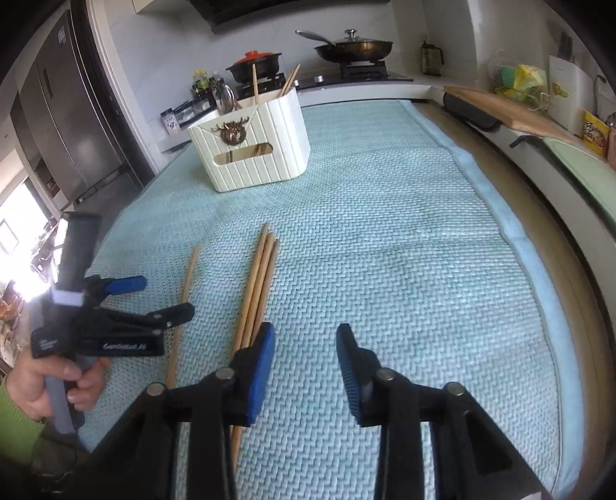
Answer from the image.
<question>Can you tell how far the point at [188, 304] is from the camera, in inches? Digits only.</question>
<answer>8.0</answer>
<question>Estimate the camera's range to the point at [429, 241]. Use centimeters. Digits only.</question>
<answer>20.9</answer>
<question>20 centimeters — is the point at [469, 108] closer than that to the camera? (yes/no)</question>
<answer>No.</answer>
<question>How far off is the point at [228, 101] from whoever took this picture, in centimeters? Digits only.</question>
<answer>32.3</answer>
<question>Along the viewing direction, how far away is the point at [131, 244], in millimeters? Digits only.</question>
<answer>352</answer>
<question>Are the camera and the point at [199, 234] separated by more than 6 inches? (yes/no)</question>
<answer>Yes.</answer>
